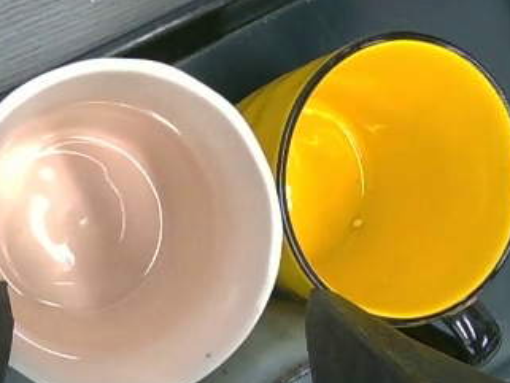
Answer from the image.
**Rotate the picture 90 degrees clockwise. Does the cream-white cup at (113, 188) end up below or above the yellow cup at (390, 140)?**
above

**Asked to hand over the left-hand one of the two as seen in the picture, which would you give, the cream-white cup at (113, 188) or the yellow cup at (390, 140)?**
the cream-white cup

